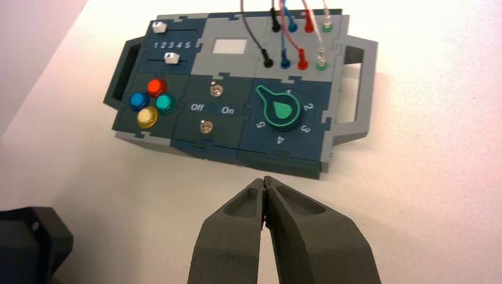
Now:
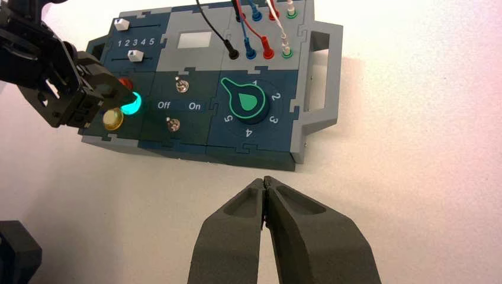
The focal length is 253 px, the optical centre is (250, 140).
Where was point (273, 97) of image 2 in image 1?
[305, 107]
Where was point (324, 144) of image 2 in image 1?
[349, 155]
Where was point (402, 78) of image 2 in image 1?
[431, 95]
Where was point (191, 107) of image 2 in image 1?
[224, 111]
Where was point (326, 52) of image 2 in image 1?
[358, 66]
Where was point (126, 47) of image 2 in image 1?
[162, 48]
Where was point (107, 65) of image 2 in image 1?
[143, 65]
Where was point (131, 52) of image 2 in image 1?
[168, 54]
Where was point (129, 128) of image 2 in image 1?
[162, 127]
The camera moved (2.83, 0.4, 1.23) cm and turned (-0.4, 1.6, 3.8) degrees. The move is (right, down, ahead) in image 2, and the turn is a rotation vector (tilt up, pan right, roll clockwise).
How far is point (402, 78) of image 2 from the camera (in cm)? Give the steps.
Match in image 1: (431, 95)
Lens distortion: small
With the camera's turn undone = (431, 95) rotated by (0.4, -1.6, -3.8) degrees = (417, 83)
Parallax in x = 417 - 402 = 15 px
Pixels from centre = 417 - 250 = 167 px
Depth = (focal length × move right - pixels from centre × move ahead) / parallax = (253 × 2.83 - 167 × 1.23) / 15 = (715.99 - 205.41) / 15 = 510.58 / 15 = 34.0 cm
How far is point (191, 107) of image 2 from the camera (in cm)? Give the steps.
Match in image 1: (224, 111)
Lens distortion: small
With the camera's turn undone = (224, 111) rotated by (0.4, -1.6, -3.8) degrees = (215, 111)
Parallax in x = 215 - 191 = 24 px
Pixels from centre = 215 - 250 = -35 px
Depth = (focal length × move right - pixels from centre × move ahead) / parallax = (253 × 2.83 - (-35) × 1.23) / 24 = (715.99 - (-43.05)) / 24 = 759.04 / 24 = 31.6 cm
